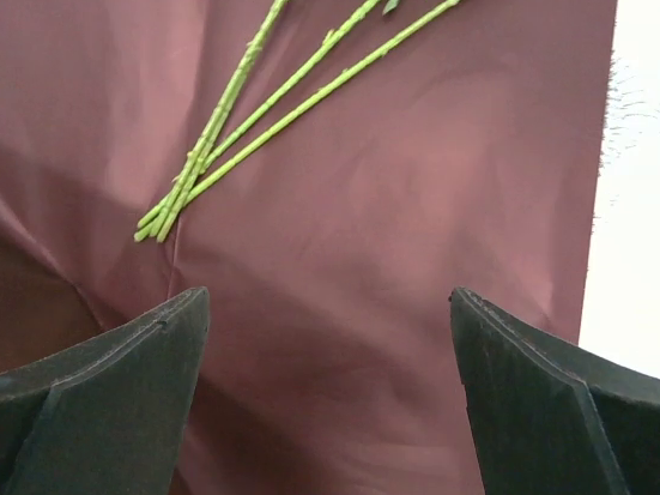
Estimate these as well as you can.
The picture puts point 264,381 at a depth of 31.0 cm.
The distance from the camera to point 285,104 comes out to 30.9 cm.
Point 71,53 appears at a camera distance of 34.9 cm.
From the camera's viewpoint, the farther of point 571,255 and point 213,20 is point 213,20.
